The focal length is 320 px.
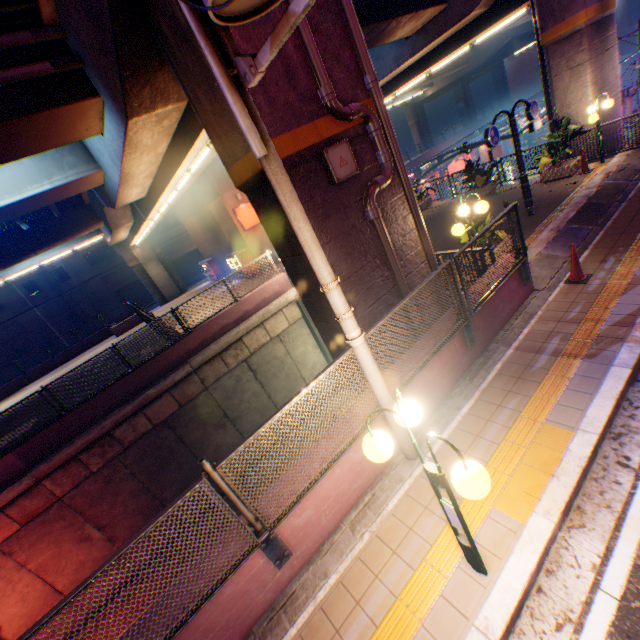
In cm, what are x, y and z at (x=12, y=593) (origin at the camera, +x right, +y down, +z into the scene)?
(-1047, 931, 1089)

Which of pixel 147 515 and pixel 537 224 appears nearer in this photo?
pixel 537 224

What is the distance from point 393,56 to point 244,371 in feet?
55.2

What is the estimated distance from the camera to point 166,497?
13.4 m

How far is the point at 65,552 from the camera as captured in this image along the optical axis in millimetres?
11617

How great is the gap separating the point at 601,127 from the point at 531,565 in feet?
53.4

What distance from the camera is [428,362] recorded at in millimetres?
5086

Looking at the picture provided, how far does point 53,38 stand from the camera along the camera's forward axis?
253 inches

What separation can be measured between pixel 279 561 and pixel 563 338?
5865 millimetres

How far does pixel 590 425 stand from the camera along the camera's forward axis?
4.28 meters

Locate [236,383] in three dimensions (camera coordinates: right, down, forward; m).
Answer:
(-3.82, 2.91, 14.66)

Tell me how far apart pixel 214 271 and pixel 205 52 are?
28.9 metres

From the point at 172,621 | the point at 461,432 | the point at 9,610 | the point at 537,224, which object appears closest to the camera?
the point at 172,621

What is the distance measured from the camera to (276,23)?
495 centimetres

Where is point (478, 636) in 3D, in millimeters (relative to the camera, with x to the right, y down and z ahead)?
(1524, 3043, 3076)

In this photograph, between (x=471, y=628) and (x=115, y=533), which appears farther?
(x=115, y=533)

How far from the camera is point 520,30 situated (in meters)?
35.2

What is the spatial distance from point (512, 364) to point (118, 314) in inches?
1744

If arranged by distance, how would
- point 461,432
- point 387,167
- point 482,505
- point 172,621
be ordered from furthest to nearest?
point 387,167, point 461,432, point 482,505, point 172,621

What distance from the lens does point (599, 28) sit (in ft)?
38.2

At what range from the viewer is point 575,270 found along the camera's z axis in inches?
271

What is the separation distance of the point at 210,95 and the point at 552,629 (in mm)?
7815

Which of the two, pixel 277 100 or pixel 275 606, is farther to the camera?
pixel 277 100
